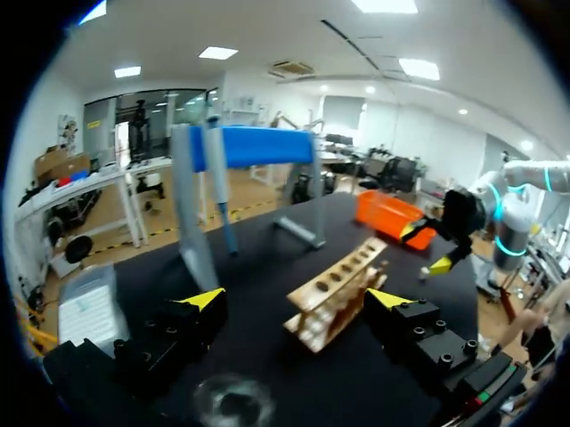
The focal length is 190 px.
The range from the camera to the spot at pixel (329, 332) is 9.6 inches.
Of the spot at pixel (266, 107) and the spot at pixel (354, 72), the one nearer the lens is the spot at pixel (354, 72).
The straight-line distance between the spot at pixel (320, 88) and the spot at pixel (329, 332) is 235.6 inches.
The spot at pixel (145, 283) and the spot at pixel (413, 279) are 23.4 inches apart.
Judging by eye, the spot at pixel (320, 88) is 177.8 inches from the camera.
Measured from the camera, the spot at pixel (413, 279) is 15.2 inches away.
